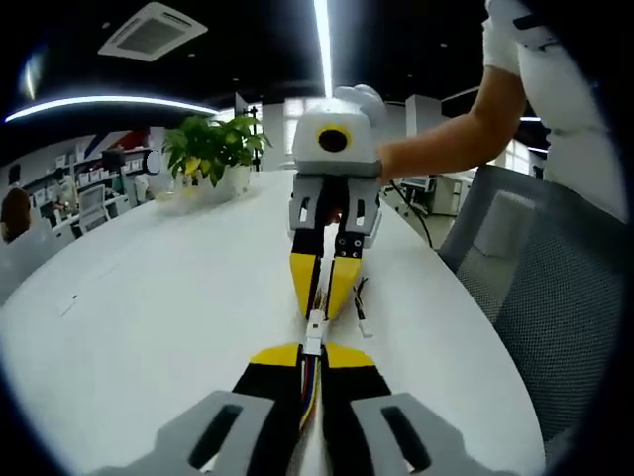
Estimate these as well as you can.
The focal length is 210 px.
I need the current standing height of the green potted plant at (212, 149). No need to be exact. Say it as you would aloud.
two hundred seventy-seven millimetres
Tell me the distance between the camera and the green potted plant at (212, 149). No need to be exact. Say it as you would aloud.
five hundred forty-one millimetres
